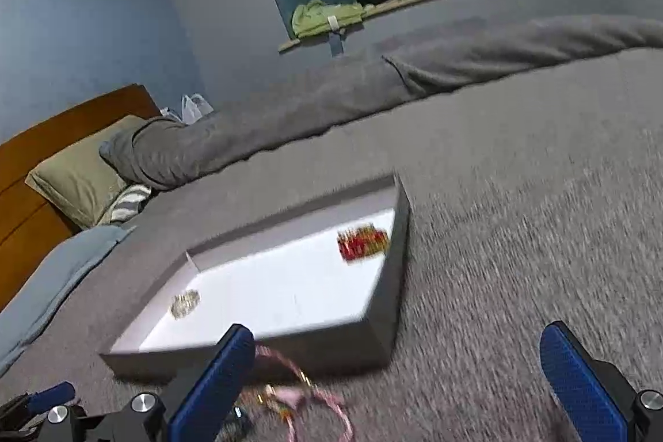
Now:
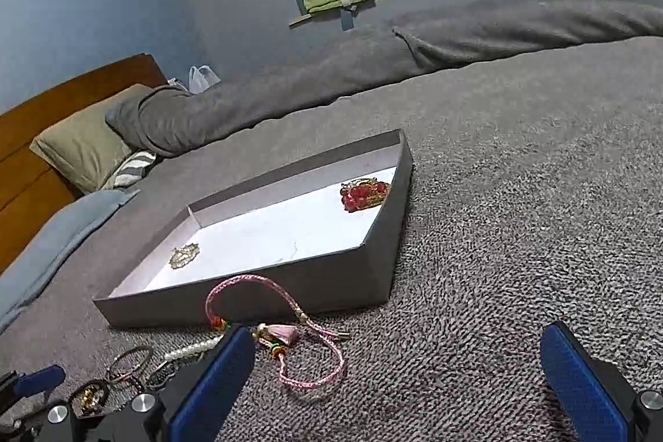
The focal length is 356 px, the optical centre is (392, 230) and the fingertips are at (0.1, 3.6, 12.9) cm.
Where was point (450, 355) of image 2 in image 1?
[453, 421]
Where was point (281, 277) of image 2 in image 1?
[283, 344]
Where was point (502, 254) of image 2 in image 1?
[503, 312]
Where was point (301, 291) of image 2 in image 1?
[304, 357]
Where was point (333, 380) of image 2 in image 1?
out of view
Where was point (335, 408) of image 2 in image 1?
out of view
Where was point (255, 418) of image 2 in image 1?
out of view
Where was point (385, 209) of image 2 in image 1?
[385, 270]
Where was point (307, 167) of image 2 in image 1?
[303, 212]
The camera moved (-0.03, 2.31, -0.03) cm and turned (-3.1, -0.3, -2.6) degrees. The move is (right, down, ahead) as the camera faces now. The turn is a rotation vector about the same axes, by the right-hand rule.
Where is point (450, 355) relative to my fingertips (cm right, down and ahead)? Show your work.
In image 1: (453, 421)
Lens distortion: too large to triangulate
Depth by eye ≈ 13.7 cm
Right of the camera ≈ 2.3 cm
Down from the camera ≈ 5.1 cm
Offset = (right, down, depth) − fingertips = (2.3, 5.1, 13.7) − (0.1, 3.6, 12.9) = (2.2, 1.5, 0.8) cm
Would the fingertips close on that exact spot? maybe
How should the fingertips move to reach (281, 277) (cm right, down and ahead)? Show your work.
In image 1: (283, 344)
Lens distortion: too large to triangulate
Depth by eye ≈ 17.7 cm
Right of the camera ≈ -5.8 cm
Down from the camera ≈ 2.4 cm
Offset = (right, down, depth) − fingertips = (-5.8, 2.4, 17.7) − (0.1, 3.6, 12.9) = (-5.9, -1.2, 4.8) cm
Would the fingertips close on that exact spot? no
